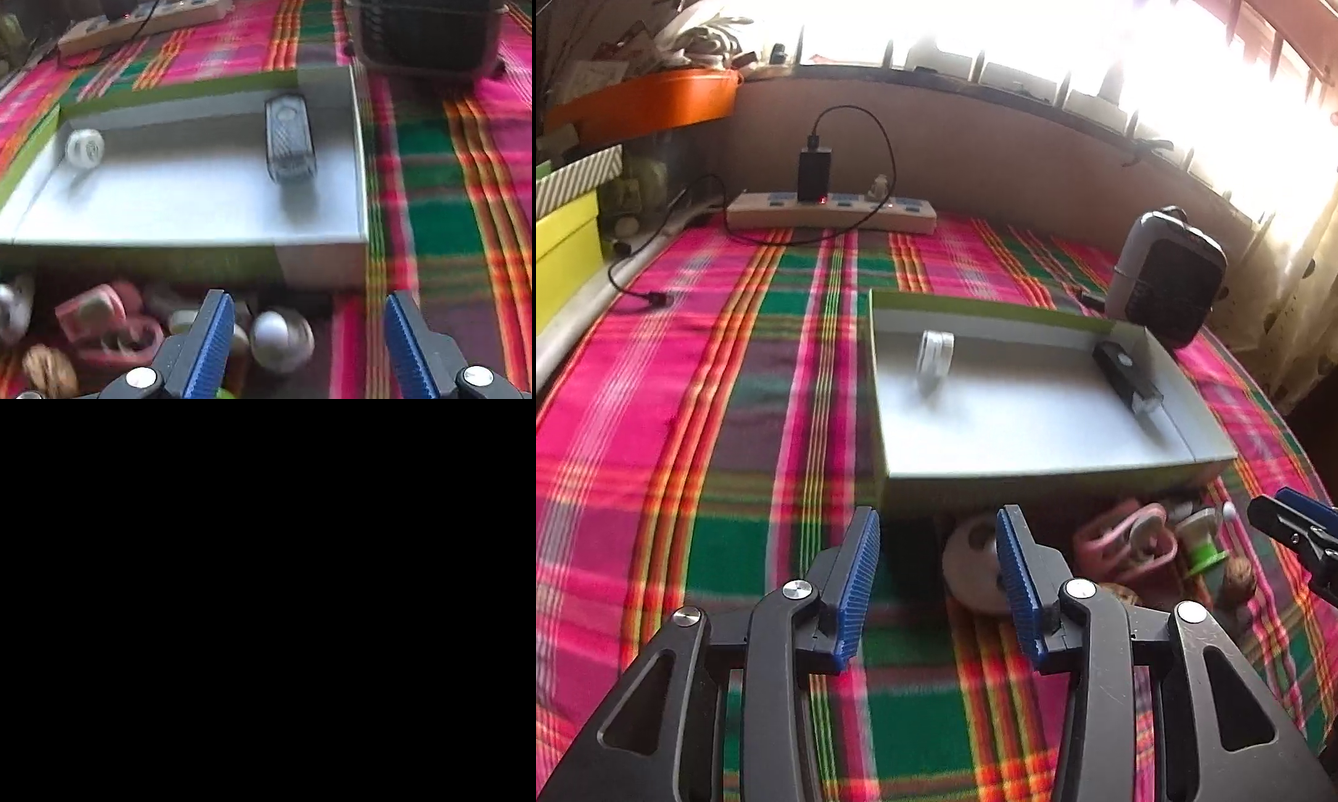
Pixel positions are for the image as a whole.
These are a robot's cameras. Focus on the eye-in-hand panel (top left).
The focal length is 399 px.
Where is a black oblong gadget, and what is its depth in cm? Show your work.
Location: (289, 139)
Edge pixels: (264, 140), (312, 136)
Apparent size = √((312 − 264)² + (140 − 136)²) = 48 px
Actual size ≈ 2.7 cm
Distance = focal length × actual size / apparent size = 399 × 2.7 / 48 = 22.4 cm
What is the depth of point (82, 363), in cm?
16.3
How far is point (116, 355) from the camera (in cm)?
14.9
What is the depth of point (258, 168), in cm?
24.0
